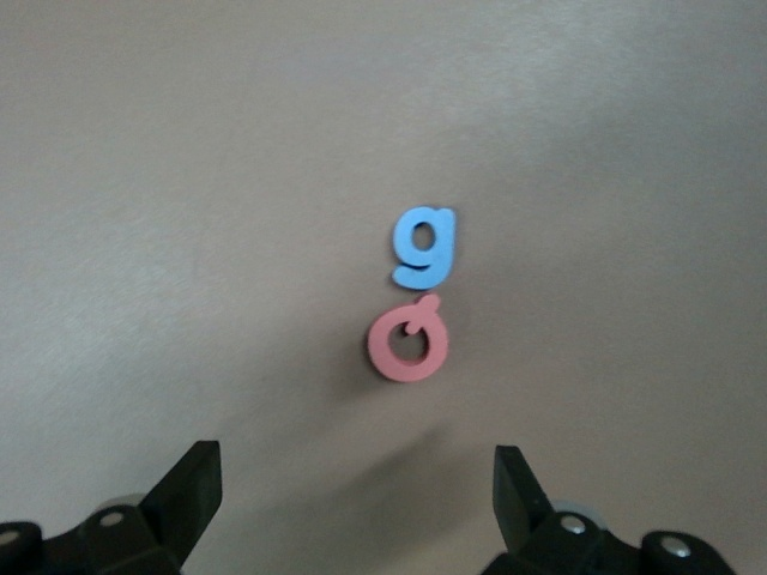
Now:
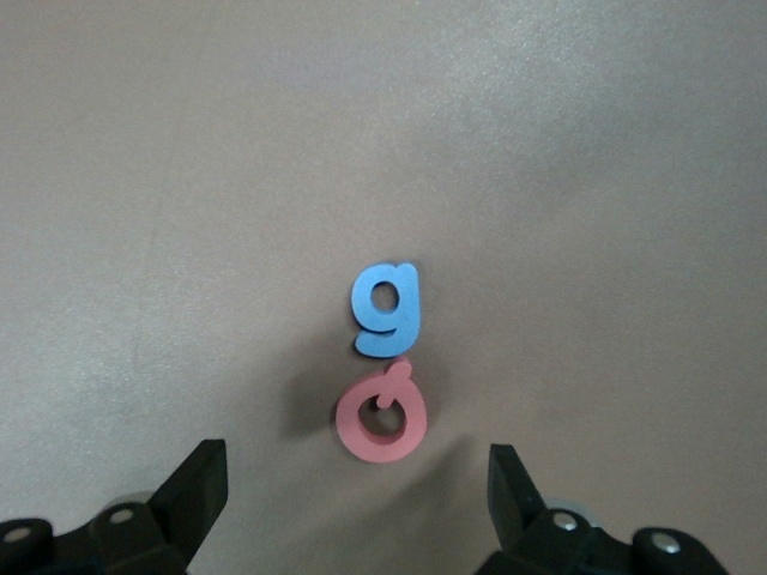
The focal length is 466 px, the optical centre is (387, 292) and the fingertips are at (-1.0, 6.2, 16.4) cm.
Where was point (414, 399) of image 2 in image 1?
[438, 329]
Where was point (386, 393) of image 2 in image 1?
[415, 321]
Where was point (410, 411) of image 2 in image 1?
[434, 339]
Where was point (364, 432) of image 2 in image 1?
[392, 353]
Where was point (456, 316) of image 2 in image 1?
[482, 261]
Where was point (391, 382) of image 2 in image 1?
[420, 312]
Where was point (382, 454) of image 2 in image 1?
[406, 374]
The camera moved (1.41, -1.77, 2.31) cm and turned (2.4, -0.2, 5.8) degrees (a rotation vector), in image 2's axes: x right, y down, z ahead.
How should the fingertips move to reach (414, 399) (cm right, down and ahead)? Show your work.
In image 1: (438, 329)
Lens distortion: small
Without the rotation = (438, 329) rotated by (-2.4, 0.2, -5.8) degrees = (444, 343)
Shift in y = 343 - 399 = -56 px
Pixels from centre = 343 - 292 = 51 px
Depth = (focal length * move down - pixels from centre * move ahead) / shift = (466 * (-1.77) - 51 * 2.31) / (-56) = (-824.82 - 117.81) / (-56) = -942.63 / (-56) = 16.8 cm
Right of the camera = (x - centre x) * depth / focal length = (414 - 387) * 16.8 / 466 = 1.0 cm
Down from the camera = (y - centre y) * depth / focal length = (399 - 292) * 16.8 / 466 = 3.9 cm
Offset = (right, down, depth) - fingertips = (1.0, 3.9, 16.8) - (-1.0, 6.2, 16.4) = (2.0, -2.3, 0.4) cm
Would closing now pinch that exact spot? no
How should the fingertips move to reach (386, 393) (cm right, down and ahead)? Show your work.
In image 1: (415, 321)
Lens distortion: small
Without the rotation = (415, 321) rotated by (-2.4, 0.2, -5.8) degrees = (421, 338)
Shift in y = 338 - 393 = -55 px
Pixels from centre = 338 - 292 = 46 px
Depth = (focal length * move down - pixels from centre * move ahead) / shift = (466 * (-1.77) - 46 * 2.31) / (-55) = (-824.82 - 106.26) / (-55) = -931.08 / (-55) = 16.9 cm
Right of the camera = (x - centre x) * depth / focal length = (386 - 387) * 16.9 / 466 = 0.0 cm
Down from the camera = (y - centre y) * depth / focal length = (393 - 292) * 16.9 / 466 = 3.7 cm
Offset = (right, down, depth) - fingertips = (0.0, 3.7, 16.9) - (-1.0, 6.2, 16.4) = (1.0, -2.5, 0.5) cm
Would closing now pinch that exact spot? no
